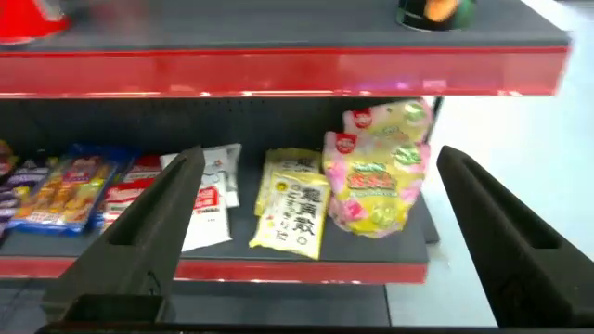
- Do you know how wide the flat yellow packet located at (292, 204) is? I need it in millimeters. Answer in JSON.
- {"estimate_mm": 118}
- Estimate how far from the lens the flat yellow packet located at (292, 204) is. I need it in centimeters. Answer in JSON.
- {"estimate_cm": 62.7}
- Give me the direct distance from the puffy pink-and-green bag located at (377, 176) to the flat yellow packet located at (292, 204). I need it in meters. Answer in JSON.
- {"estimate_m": 0.191}
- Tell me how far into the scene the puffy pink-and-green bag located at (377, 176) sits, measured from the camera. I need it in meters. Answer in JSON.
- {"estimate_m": 0.518}
